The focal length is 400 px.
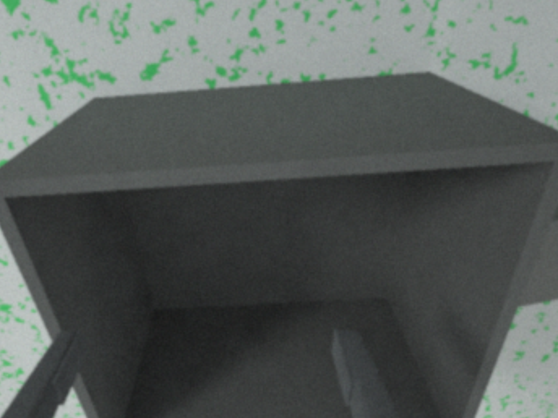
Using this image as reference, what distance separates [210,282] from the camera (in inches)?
8.45

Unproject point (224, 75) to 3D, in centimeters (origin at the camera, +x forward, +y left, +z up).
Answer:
(16.9, 2.3, 5.5)

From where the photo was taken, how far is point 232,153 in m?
0.101

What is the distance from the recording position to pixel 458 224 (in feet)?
0.479

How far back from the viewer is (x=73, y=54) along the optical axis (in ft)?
0.522

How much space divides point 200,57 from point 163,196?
6.5 centimetres

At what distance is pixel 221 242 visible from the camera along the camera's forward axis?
0.203 meters

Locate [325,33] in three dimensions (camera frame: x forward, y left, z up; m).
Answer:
(0.165, -0.017, 0.069)

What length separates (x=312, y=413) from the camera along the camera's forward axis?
6.45 inches

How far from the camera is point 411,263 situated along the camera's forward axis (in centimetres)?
19.0

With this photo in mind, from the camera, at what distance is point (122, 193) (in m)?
0.181

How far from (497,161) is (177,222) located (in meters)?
0.141
